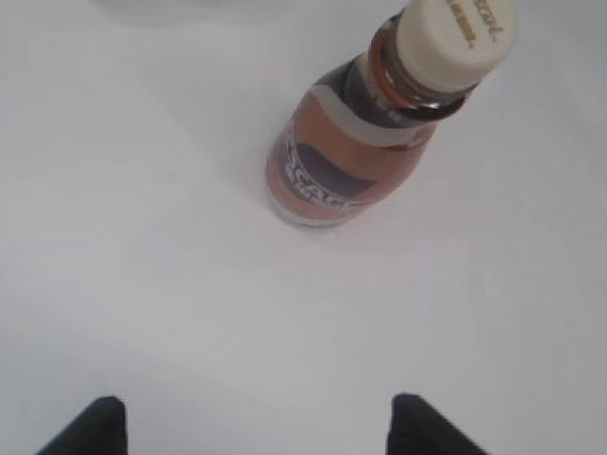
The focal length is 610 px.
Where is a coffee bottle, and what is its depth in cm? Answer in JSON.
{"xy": [373, 119], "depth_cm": 21.3}
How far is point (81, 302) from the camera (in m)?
0.299
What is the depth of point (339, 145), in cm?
23.3
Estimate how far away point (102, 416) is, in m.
0.106
